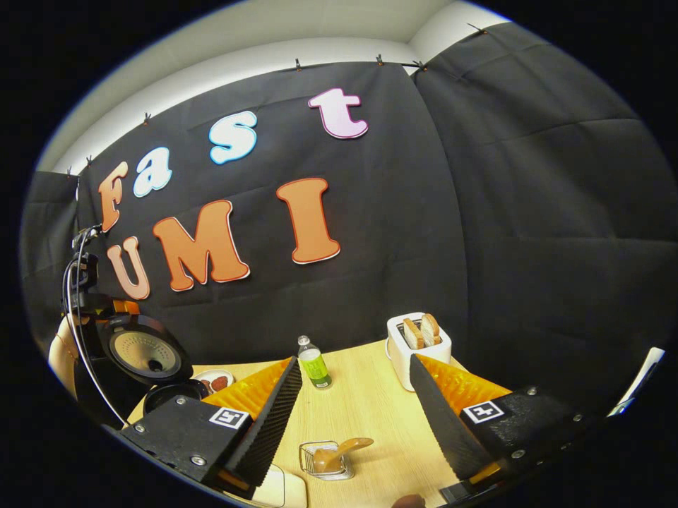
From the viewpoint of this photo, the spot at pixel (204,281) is 73.8 cm away.
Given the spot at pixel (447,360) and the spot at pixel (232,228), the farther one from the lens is the spot at pixel (232,228).
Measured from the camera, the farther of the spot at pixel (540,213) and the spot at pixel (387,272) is the spot at pixel (387,272).
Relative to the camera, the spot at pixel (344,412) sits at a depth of 44.2 cm.
